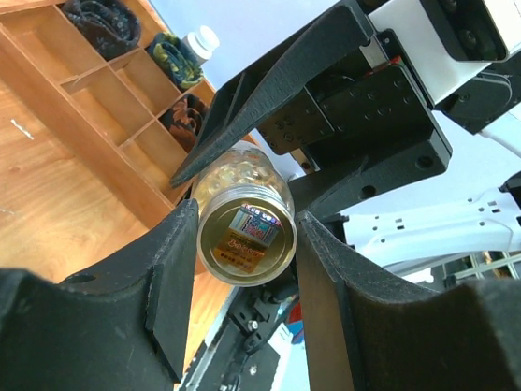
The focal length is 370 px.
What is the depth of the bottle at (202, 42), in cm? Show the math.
Actual size ≈ 4.5 cm
Endpoints: (194, 31), (211, 55)
Size in the image = √((211 - 194)² + (55 - 31)²) = 29 px
Depth = focal length × actual size / size in the image = 370 × 4.5 / 29 = 57.4 cm
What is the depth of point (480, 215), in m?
0.412
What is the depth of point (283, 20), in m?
0.694
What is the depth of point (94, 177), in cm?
39.9
